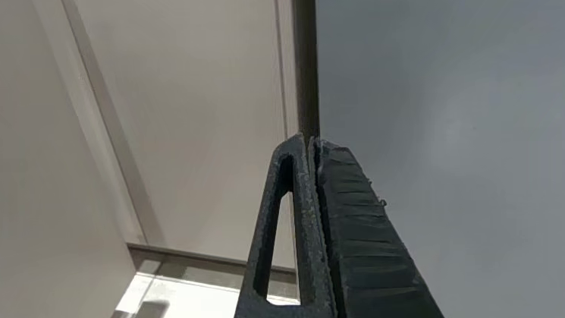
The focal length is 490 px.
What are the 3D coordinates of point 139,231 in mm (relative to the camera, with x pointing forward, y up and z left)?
(999, -153, 300)

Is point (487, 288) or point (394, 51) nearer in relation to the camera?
point (394, 51)

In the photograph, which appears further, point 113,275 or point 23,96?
point 113,275

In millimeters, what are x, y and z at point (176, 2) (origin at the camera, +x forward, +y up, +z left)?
(642, 206, 142)

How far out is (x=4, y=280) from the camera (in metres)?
0.613

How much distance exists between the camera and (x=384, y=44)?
0.532 meters

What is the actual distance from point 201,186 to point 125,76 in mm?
235

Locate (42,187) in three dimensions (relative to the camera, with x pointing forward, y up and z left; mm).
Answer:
(661, -39, 336)

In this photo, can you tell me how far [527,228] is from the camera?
2.142 feet

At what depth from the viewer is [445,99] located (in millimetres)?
558

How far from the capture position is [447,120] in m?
0.575

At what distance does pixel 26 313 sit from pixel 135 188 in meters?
0.304

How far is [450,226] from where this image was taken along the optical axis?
68.3 centimetres

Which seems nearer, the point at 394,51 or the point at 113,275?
the point at 394,51

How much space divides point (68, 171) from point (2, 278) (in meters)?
0.175

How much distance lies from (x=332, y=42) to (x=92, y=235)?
50.6 centimetres

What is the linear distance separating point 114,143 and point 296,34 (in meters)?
0.392

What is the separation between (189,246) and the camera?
39.01 inches

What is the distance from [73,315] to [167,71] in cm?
41.6

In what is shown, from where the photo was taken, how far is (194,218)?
925 mm

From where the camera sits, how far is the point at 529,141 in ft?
1.859
